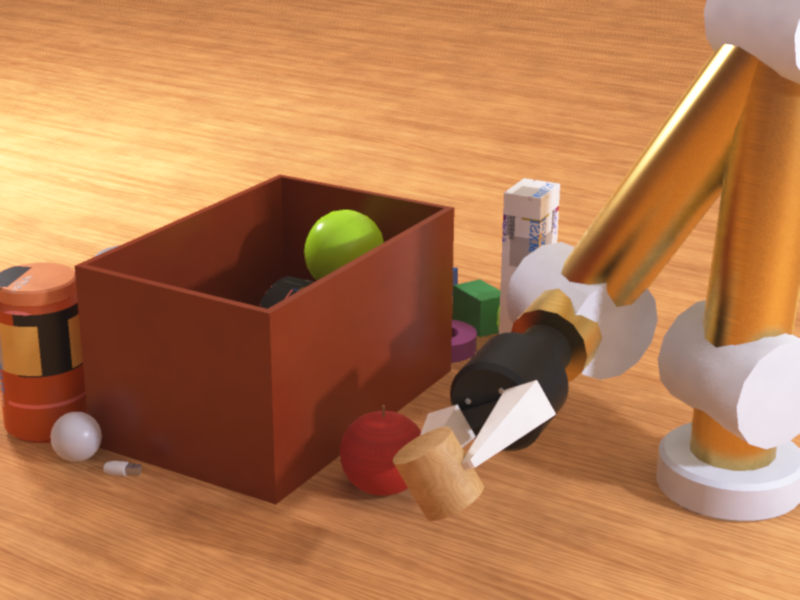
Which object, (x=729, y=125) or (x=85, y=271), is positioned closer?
(x=729, y=125)

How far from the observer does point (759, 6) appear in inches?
40.34

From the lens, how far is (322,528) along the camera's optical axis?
1133 mm

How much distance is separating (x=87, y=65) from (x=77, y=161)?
613 millimetres

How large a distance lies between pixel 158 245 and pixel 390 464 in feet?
1.006

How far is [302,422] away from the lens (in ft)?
3.862

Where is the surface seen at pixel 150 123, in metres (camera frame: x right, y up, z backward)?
(-0.393, 0.278, -2.246)

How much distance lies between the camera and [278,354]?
3.688 feet

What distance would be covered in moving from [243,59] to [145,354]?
1.560m

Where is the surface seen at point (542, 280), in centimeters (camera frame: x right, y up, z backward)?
(12.3, 1.7, -122.6)

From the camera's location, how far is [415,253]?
4.236ft

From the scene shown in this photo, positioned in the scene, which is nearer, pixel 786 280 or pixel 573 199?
pixel 786 280

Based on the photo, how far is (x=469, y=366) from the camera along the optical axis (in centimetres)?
110.8

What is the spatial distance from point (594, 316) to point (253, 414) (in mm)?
294

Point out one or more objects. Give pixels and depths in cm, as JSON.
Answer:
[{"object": "jar", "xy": [39, 349], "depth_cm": 122.2}, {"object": "ball", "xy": [76, 436], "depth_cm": 120.8}]

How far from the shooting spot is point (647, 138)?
7.152ft

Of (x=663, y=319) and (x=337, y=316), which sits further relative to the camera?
(x=663, y=319)

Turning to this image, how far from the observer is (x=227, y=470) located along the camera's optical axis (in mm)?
1182
